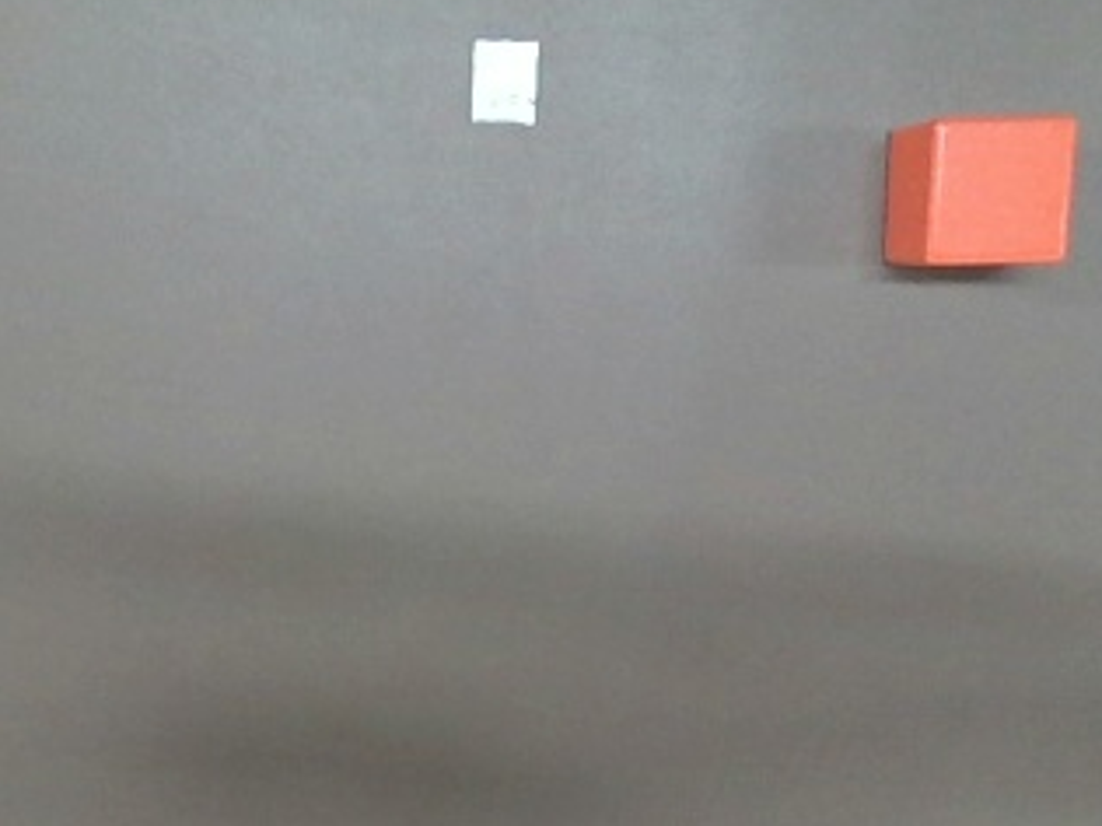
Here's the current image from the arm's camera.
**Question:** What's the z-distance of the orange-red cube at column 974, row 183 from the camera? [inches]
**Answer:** ~18.4 inches

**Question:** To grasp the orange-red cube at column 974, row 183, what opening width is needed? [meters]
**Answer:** ~0.061 meters

